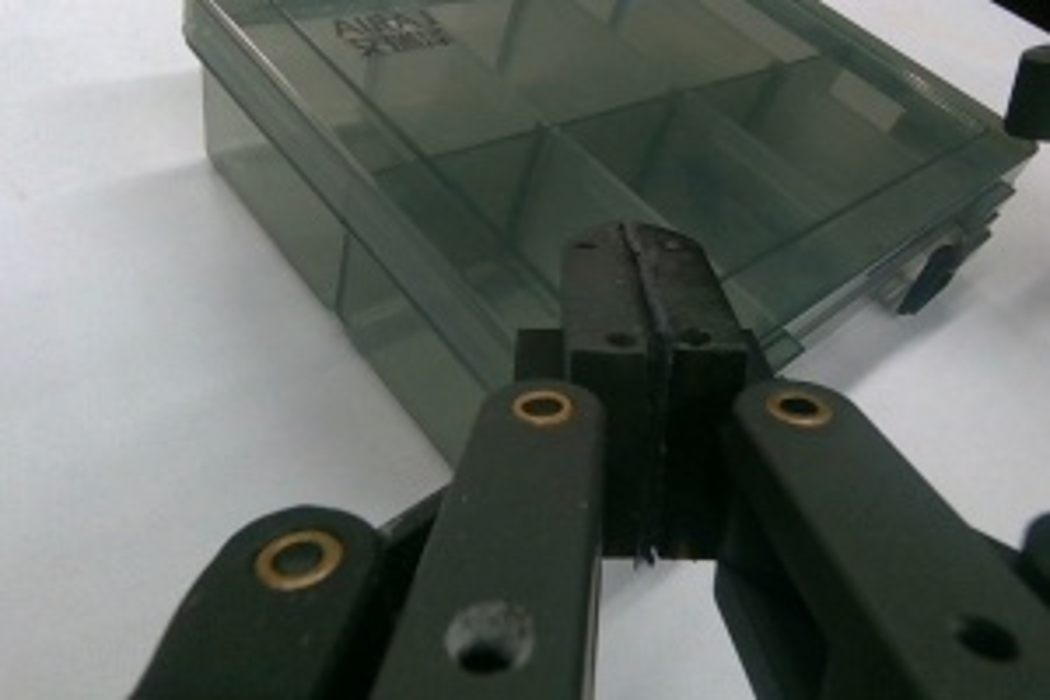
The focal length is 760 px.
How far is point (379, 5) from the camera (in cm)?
18.1
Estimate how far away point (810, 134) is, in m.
0.208
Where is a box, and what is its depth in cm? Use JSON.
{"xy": [481, 99], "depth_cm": 16.4}
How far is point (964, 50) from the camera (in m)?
0.417
